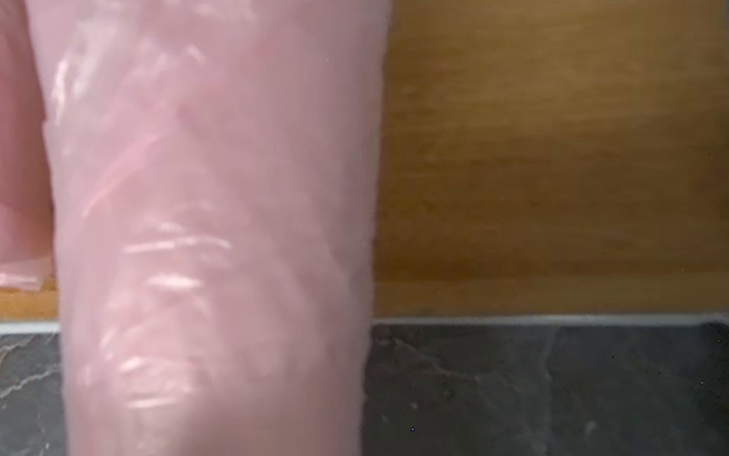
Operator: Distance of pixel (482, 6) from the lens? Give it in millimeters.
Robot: Roughly 128 millimeters.
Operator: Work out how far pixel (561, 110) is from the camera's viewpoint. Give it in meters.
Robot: 0.122 meters, roughly.
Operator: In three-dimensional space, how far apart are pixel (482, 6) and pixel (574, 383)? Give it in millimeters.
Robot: Roughly 73 millimeters in a straight line.
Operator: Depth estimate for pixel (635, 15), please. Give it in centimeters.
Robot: 12.5 centimeters or so.
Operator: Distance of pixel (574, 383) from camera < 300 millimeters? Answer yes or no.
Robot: Yes
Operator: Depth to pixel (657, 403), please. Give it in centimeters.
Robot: Depth: 12.4 centimeters.
